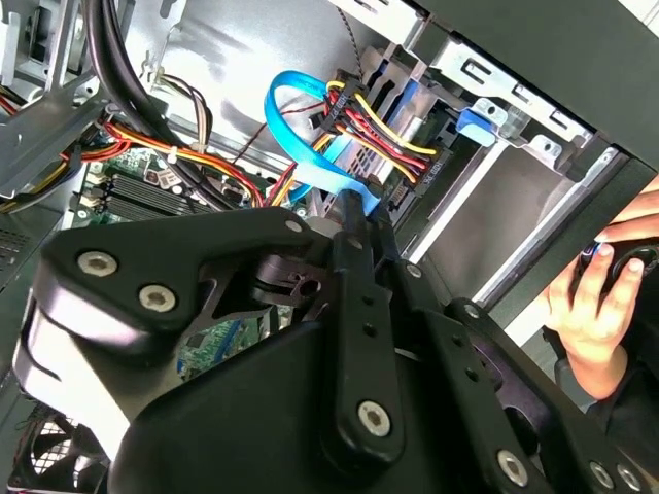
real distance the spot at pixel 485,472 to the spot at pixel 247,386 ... 4 cm
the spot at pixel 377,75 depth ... 26 cm
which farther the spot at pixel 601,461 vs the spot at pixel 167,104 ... The spot at pixel 167,104
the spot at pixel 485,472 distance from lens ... 6 cm
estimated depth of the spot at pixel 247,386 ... 7 cm
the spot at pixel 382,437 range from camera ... 6 cm
